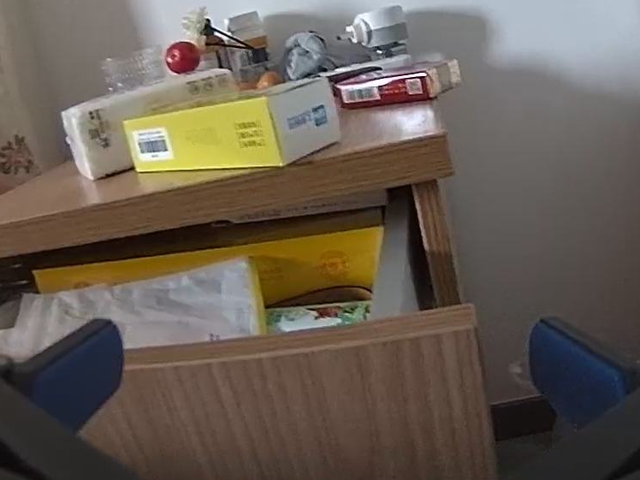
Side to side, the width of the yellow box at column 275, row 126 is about 0.040 m.
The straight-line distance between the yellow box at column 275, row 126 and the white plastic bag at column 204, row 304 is 0.148 m.
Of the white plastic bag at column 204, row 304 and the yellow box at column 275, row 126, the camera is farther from the white plastic bag.
